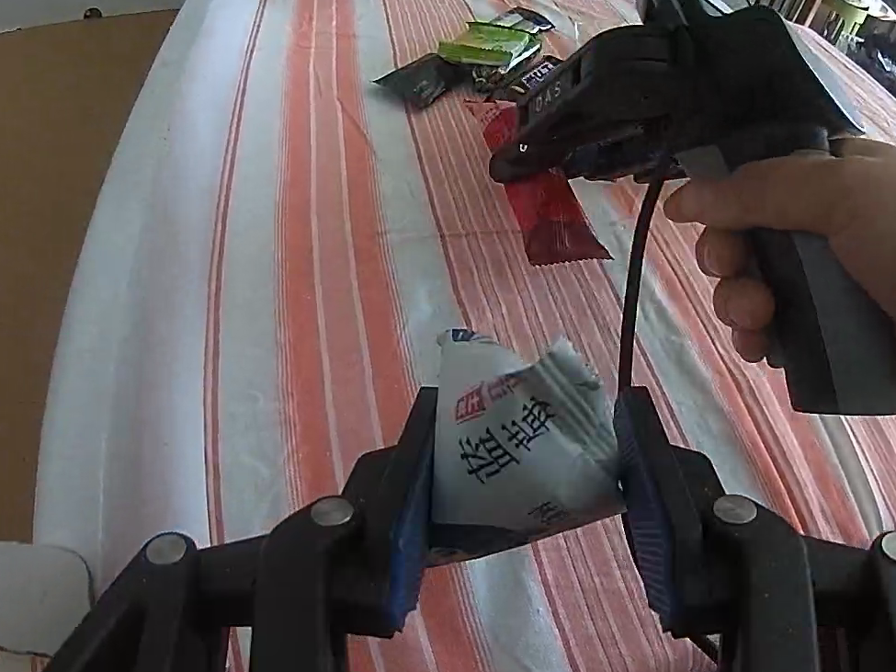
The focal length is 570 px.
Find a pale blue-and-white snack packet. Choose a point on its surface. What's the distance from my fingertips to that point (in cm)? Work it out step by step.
Where the fingertips would meet: at (530, 407), depth ≈ 13.1 cm
Pale blue-and-white snack packet: at (515, 437), depth ≈ 9.7 cm
Forward = object depth − fingertip depth = 9.7 − 13.1 = -3.4 cm
Right of the fingertips ≈ -0.3 cm
Down from the fingertips ≈ -0.3 cm
Straight-line distance = √(forward² + right² + down²) = √((-3.4)² + (-0.3)² + (-0.3)²) = 3.4 cm
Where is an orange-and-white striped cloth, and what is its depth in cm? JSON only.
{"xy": [340, 198], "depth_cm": 28.3}
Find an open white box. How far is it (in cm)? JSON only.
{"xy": [193, 32], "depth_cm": 18.8}
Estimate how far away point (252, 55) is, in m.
0.358
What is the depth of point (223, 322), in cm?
21.4
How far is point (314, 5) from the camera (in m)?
0.438
